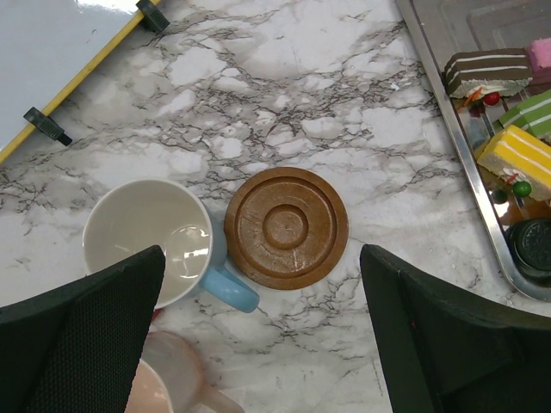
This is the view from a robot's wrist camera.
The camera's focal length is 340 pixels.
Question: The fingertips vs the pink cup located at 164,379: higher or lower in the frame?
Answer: higher

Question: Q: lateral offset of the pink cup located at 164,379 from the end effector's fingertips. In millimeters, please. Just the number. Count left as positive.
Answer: 63

